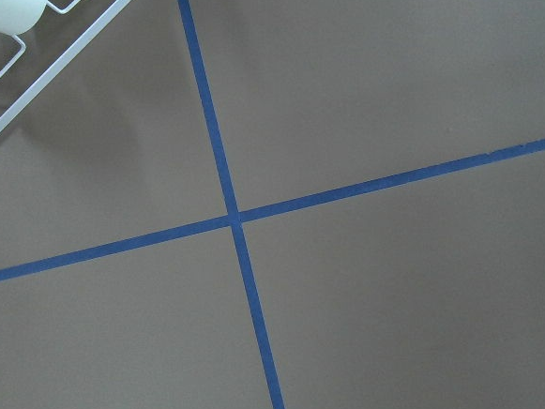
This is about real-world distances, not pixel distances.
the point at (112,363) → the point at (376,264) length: 25cm
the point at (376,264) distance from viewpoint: 39cm
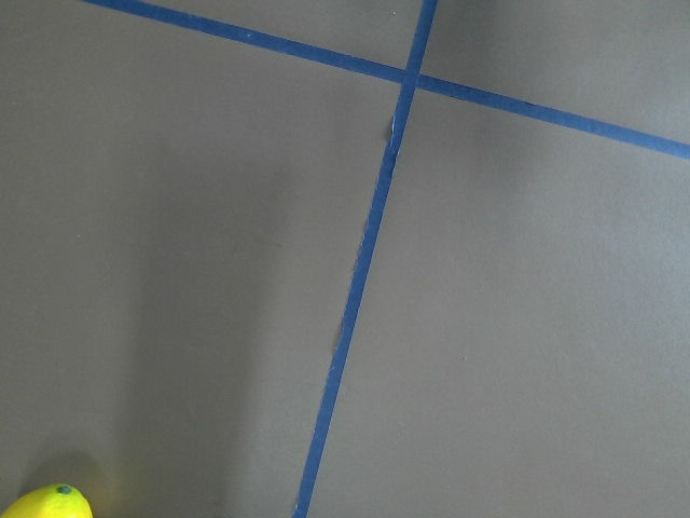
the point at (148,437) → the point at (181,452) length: 3cm
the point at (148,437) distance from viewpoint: 36cm
